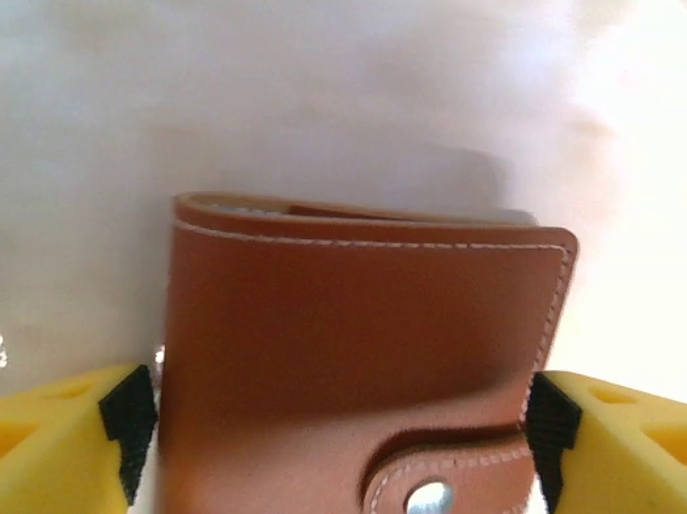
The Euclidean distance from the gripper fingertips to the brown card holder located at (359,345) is 1.4 centimeters.
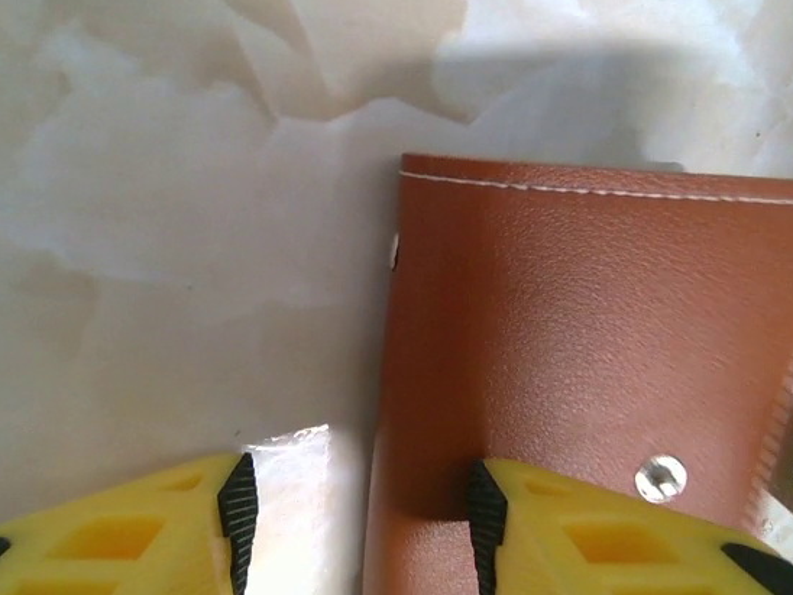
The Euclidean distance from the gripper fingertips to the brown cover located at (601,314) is 4.7 centimeters.
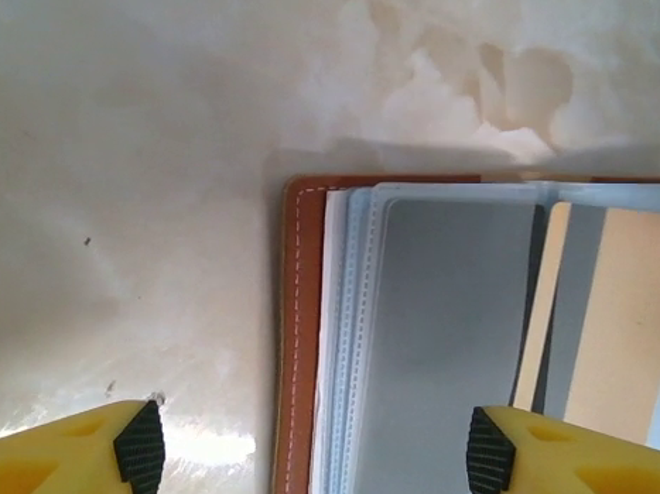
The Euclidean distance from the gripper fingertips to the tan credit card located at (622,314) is 12.7 centimeters.
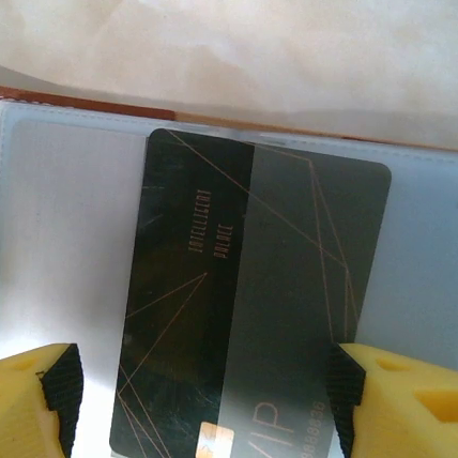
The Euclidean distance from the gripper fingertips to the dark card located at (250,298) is 1.8 centimeters.
